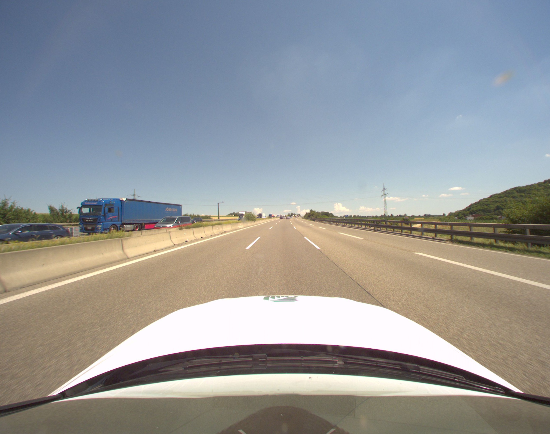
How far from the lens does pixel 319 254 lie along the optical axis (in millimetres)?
8608

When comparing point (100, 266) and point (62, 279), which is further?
point (100, 266)

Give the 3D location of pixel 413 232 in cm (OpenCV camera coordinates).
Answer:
(1135, 125, 1708)

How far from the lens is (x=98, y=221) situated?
21.4 m

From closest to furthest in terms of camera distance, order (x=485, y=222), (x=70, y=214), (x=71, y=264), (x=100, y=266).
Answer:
1. (x=71, y=264)
2. (x=100, y=266)
3. (x=485, y=222)
4. (x=70, y=214)

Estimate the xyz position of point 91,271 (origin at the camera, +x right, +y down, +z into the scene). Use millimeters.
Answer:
(-5346, 1573, 6229)

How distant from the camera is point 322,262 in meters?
7.13

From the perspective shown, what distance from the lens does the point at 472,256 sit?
7.66 metres

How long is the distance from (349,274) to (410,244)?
25.2 ft

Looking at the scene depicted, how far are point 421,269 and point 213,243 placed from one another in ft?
33.6

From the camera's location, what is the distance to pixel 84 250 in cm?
655

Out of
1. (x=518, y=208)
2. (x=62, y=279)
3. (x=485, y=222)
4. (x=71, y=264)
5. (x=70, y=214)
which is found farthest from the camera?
(x=70, y=214)

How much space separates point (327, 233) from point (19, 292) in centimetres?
1771

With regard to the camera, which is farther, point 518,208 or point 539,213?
point 518,208

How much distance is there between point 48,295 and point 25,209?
31.0m

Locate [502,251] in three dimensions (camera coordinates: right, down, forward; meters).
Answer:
(9.54, 1.42, 8.68)

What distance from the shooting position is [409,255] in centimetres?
810

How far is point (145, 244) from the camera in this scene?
9435mm

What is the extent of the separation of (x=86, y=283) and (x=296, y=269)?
5.17 metres

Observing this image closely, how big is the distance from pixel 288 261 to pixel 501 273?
18.9 feet

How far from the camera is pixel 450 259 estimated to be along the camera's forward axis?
718 centimetres

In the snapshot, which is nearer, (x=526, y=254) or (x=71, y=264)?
(x=71, y=264)

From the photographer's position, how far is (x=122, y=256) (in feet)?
25.8
